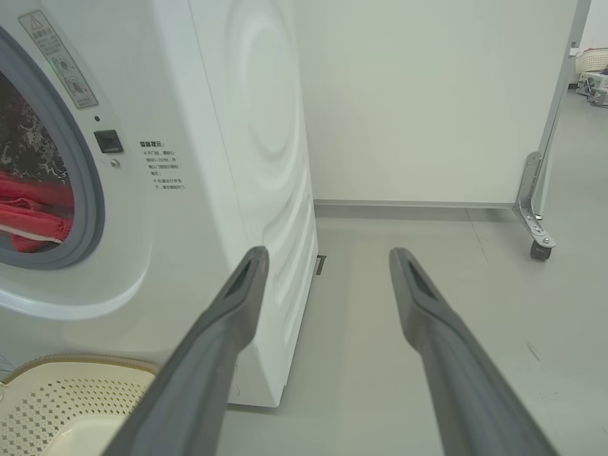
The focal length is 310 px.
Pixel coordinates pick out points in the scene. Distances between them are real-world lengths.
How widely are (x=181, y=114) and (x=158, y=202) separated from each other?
0.312ft

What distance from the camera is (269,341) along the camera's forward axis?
1.539 ft

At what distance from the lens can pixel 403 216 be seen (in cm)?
107.9

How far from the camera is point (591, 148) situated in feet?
4.794

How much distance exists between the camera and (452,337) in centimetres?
7.1

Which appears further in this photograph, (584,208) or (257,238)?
(584,208)

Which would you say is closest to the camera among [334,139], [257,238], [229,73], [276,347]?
[229,73]

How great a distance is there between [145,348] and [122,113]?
355 mm

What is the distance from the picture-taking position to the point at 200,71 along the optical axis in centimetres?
29.1

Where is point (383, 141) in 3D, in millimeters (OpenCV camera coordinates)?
(227, -249, 899)

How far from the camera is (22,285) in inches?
18.34

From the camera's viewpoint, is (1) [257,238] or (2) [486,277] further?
(2) [486,277]

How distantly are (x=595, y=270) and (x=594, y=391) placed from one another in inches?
15.40

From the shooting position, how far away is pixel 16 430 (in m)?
0.473

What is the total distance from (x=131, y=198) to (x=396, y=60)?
2.380 ft

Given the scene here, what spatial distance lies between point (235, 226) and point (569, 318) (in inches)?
29.68

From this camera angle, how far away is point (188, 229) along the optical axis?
0.330 metres

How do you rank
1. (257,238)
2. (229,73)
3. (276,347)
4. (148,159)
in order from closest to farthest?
1. (148,159)
2. (229,73)
3. (257,238)
4. (276,347)

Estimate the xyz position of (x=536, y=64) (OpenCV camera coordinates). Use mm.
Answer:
(562, -397, 732)

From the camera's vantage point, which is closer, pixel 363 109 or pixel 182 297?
pixel 182 297

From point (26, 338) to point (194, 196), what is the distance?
1.578 feet

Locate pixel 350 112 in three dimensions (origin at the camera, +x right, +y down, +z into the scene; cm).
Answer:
(12.8, -32.0, 87.4)

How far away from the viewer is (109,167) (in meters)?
0.330
